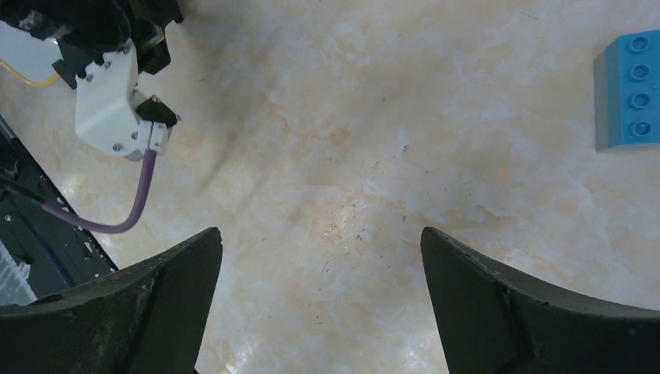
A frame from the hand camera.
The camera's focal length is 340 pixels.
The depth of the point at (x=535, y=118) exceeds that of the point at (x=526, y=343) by 0.17m.
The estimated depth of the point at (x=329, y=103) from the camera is 0.30m.
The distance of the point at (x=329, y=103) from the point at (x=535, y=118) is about 0.16m.
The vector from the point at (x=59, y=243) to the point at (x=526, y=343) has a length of 0.51m.
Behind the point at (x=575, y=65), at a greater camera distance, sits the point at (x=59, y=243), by 0.18m.
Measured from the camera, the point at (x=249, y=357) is 0.32m away.
